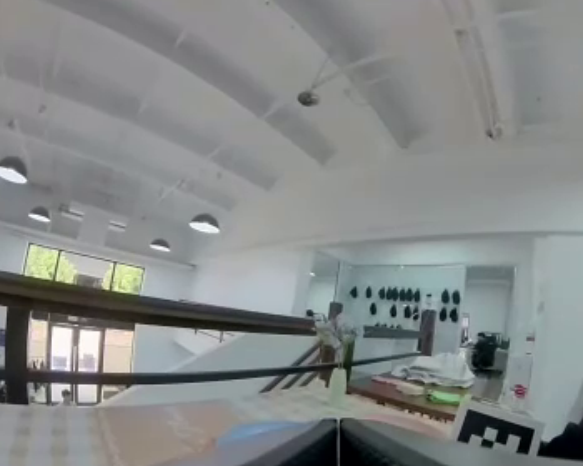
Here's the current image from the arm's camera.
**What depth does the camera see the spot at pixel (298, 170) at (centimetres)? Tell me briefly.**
The spot at pixel (298, 170) has a depth from the camera of 493.8 centimetres.

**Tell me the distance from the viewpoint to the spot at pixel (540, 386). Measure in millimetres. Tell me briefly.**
The z-distance from the camera to the spot at pixel (540, 386) is 1354 millimetres.

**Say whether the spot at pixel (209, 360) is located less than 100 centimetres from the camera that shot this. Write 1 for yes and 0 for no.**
0

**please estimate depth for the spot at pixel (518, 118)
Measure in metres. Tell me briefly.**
From the viewpoint of this photo, the spot at pixel (518, 118) is 2.154 metres away.

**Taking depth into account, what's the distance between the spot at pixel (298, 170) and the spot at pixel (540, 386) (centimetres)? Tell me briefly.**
The distance from the spot at pixel (298, 170) to the spot at pixel (540, 386) is 490.8 centimetres.

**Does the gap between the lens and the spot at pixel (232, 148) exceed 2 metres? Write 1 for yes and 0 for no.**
1

